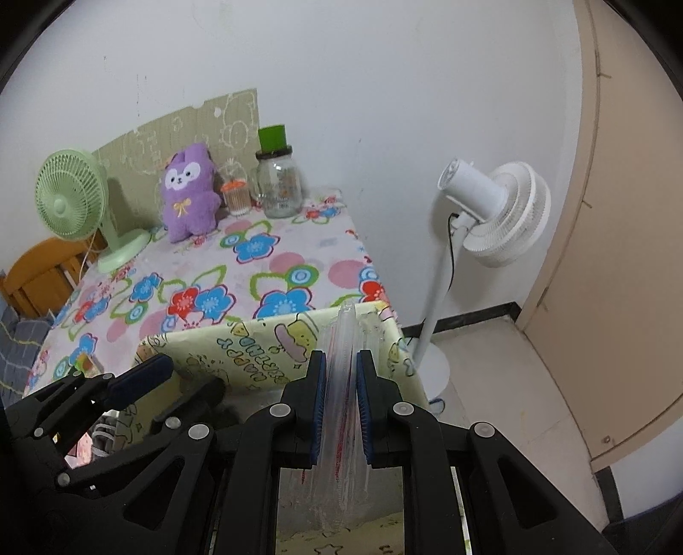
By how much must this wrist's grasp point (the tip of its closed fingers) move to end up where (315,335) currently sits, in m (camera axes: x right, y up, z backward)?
(-0.018, 0.006, -0.054)

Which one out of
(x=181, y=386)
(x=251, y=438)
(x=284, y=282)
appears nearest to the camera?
(x=251, y=438)

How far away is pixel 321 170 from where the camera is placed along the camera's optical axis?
1.947 ft

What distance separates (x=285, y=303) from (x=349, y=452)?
239 mm

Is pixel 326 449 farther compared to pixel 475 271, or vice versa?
pixel 475 271

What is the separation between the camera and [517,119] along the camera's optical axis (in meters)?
0.52

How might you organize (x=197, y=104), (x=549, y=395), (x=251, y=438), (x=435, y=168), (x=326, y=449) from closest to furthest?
(x=251, y=438), (x=326, y=449), (x=197, y=104), (x=435, y=168), (x=549, y=395)

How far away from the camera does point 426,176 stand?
639mm

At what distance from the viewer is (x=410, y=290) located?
2.996 ft

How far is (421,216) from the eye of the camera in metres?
0.72

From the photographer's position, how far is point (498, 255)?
0.50 m

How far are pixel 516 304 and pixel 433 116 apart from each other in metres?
1.02

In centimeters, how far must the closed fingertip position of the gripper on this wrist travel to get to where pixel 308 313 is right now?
5.7

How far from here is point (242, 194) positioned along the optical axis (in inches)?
20.55

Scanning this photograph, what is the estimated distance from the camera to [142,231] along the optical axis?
524mm

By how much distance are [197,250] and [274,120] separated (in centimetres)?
33.6

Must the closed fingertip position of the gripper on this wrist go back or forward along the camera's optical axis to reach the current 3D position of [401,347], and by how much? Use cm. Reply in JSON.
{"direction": "forward", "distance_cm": 2.2}

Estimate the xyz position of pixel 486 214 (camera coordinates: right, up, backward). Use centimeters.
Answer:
(34.2, 18.2, -52.5)

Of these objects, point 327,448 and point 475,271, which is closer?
point 327,448

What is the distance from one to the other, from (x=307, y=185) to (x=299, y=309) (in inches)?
16.22

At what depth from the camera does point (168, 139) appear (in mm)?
450

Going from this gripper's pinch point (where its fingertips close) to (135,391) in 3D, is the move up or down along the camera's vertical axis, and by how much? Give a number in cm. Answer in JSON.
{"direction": "down", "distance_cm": 2.1}

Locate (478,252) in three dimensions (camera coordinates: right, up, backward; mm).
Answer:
(329, 95, -557)

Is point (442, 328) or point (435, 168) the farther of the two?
point (442, 328)

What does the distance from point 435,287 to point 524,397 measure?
0.65m

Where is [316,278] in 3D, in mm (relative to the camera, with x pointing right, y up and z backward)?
(-31, 20, -360)

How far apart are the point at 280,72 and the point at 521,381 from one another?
1384mm
